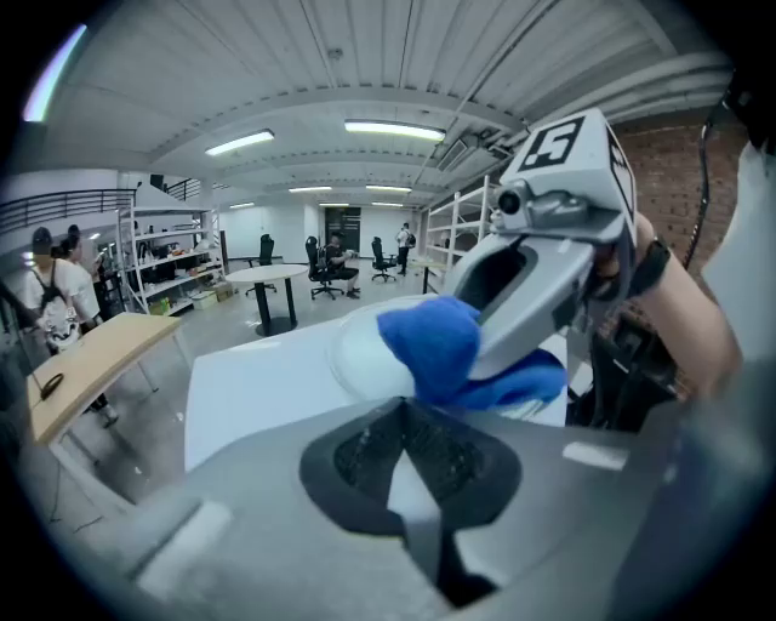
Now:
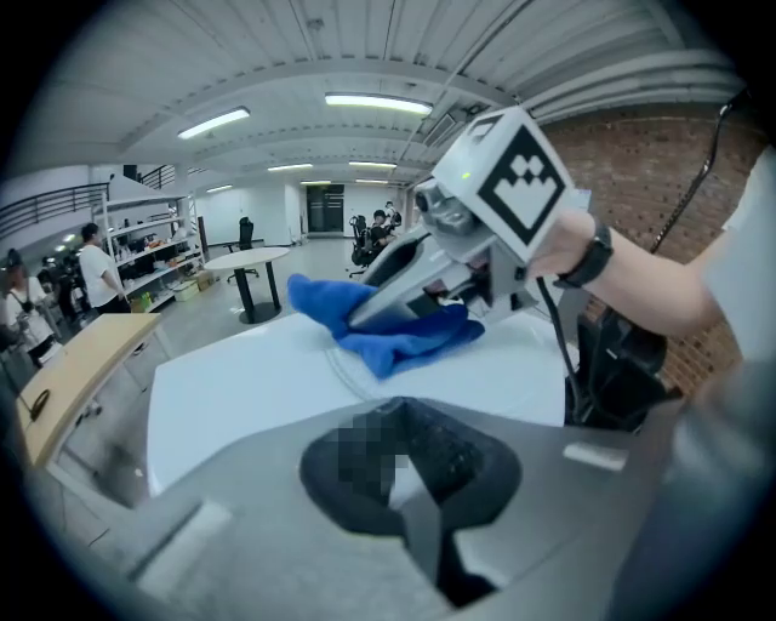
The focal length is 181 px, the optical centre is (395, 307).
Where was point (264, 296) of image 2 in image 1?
[281, 311]
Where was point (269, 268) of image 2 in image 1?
[288, 284]
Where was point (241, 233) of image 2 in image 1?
[262, 249]
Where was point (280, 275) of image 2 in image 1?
[298, 292]
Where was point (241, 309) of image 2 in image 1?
[258, 322]
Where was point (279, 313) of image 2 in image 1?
[295, 327]
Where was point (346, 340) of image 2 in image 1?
moved
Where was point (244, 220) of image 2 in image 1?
[265, 237]
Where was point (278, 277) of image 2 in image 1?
[296, 293]
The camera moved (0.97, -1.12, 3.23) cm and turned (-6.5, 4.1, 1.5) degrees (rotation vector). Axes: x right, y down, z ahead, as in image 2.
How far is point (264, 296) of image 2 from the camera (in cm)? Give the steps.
Same point in image 1: (281, 311)
Lens distortion: too large to triangulate
Estimated depth ≈ 248.7 cm
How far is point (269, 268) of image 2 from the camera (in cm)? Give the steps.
Same point in image 1: (288, 284)
Lens distortion: too large to triangulate
Estimated depth ≈ 189.0 cm
